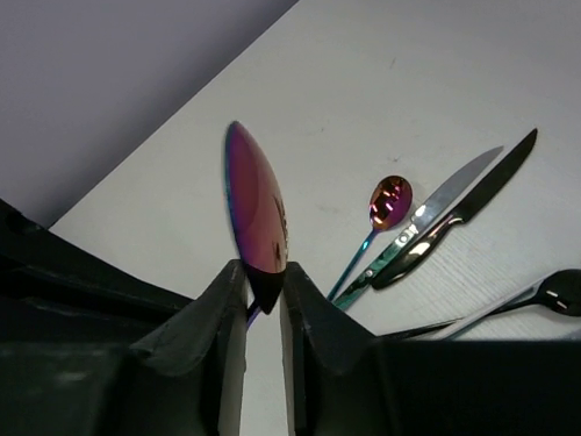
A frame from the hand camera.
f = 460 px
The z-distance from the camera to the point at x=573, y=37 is 47.2 cm.
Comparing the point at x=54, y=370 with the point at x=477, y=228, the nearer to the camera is the point at x=54, y=370.
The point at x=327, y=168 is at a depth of 50.2 cm.
